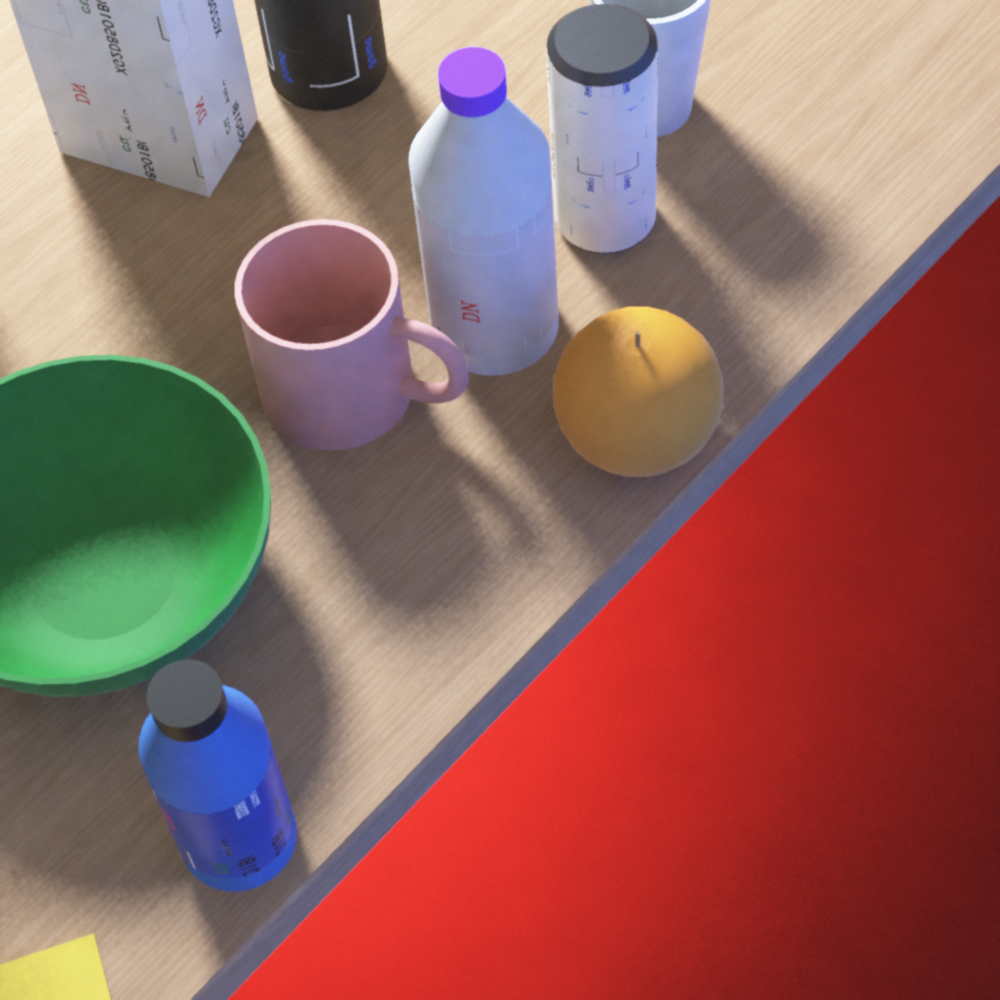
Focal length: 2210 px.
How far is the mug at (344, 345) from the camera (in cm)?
109.0
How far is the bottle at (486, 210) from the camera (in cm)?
104.0
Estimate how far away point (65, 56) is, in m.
1.13
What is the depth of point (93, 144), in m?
1.19
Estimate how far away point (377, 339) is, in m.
1.04
